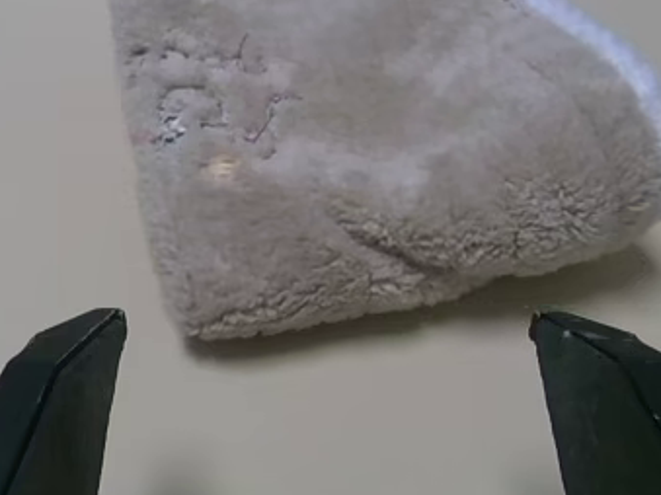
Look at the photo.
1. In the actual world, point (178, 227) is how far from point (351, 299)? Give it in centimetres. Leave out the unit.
4.5
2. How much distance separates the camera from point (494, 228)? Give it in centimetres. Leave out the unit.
19.2
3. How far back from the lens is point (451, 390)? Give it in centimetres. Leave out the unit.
17.8
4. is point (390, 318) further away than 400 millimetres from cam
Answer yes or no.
No.
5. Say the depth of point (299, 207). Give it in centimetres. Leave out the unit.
19.0
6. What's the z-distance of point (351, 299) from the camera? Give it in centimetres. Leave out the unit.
18.2
